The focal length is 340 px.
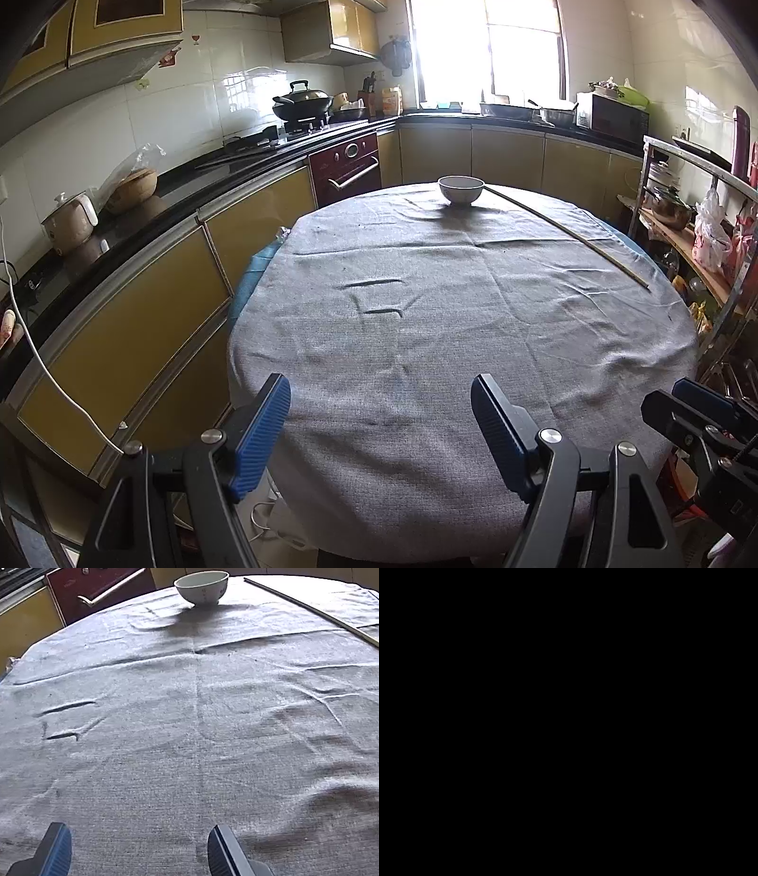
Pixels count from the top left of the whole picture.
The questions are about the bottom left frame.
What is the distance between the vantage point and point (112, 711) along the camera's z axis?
0.450 m

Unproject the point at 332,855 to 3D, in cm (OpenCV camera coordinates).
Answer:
(11.5, 10.1, 23.8)

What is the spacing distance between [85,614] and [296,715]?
2.775ft

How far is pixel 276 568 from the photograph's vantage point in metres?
1.508

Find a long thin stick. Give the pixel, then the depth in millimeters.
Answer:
(351, 629), 508 millimeters

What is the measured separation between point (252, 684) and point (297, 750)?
13.1 cm

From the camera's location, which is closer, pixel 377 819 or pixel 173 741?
pixel 377 819

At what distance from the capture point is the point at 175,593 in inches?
32.29

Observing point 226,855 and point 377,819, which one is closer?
point 226,855

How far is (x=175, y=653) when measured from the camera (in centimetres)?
54.8

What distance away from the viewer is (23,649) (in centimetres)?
80.7

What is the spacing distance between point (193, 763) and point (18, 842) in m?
0.194

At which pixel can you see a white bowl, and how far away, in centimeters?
(201, 587), 64.4 centimeters

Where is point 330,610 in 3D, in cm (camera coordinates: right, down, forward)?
(26.9, -20.7, 58.3)

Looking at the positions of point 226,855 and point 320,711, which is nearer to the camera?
point 226,855

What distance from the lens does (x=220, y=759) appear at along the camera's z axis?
0.344 metres

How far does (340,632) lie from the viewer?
1.675ft

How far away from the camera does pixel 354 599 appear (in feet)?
2.017

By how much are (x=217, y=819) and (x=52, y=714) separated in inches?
12.11

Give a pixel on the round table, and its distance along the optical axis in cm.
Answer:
(219, 737), 36.9 cm
